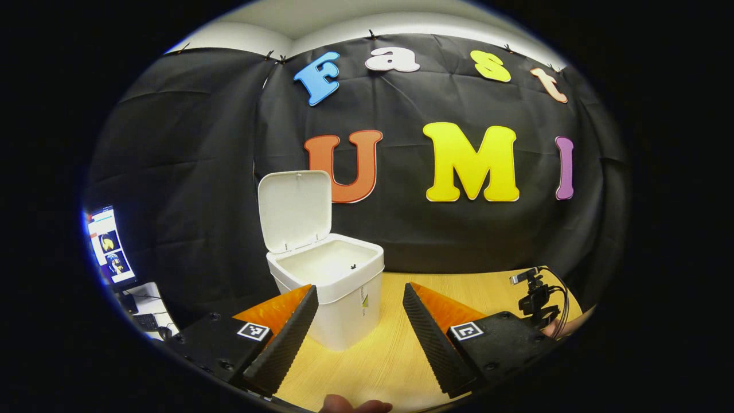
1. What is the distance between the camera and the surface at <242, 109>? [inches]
around 22.7 inches
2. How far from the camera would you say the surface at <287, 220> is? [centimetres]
around 36.6 centimetres
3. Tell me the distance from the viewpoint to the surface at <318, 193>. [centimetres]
around 42.3 centimetres
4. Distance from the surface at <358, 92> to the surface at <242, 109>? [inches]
around 21.4 inches
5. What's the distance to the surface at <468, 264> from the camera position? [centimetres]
around 59.9 centimetres
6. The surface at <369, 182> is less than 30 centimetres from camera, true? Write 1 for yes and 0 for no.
0
